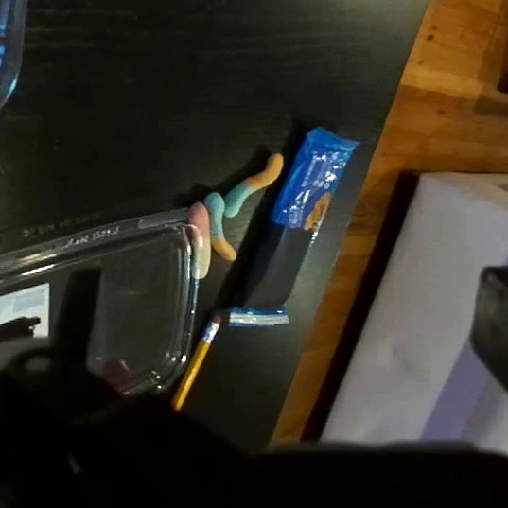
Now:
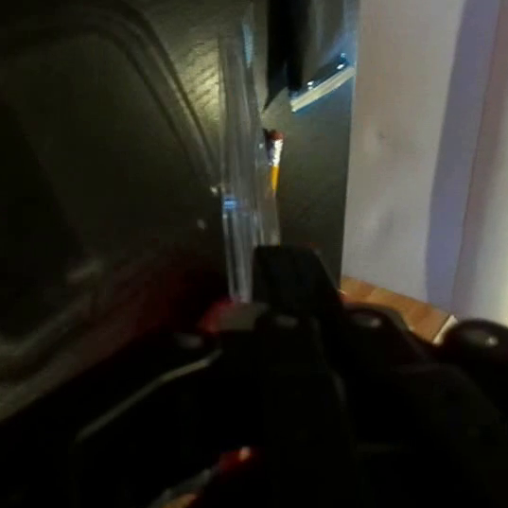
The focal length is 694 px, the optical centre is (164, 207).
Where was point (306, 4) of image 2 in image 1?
[275, 251]
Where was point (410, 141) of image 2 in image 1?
[418, 368]
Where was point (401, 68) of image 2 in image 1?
[431, 298]
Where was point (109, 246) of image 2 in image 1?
hidden
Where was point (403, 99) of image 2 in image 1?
[424, 327]
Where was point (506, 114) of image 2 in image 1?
out of view
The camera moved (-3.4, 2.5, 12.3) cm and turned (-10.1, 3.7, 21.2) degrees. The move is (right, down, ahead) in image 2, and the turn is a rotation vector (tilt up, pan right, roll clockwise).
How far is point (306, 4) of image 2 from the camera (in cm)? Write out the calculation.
In image 1: (275, 251)
Lens distortion: small
Corrected for the turn = (275, 251) rotated by (10.1, -3.7, -21.2) degrees = (217, 96)
Disparity in y = 96 - 4 = 92 px
Pixels from centre = 96 - 207 = -111 px
Depth = (focal length · move down - pixels from centre · move ahead) / disparity = (694 · 2.5 - (-111) · 12.3) / 92 = (1735 - (-1365.3)) / 92 = 3100.3 / 92 = 33.7 cm
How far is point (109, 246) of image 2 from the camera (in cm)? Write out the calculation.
In image 1: hidden, so can't triangulate
Depth ≈ 28.8 cm
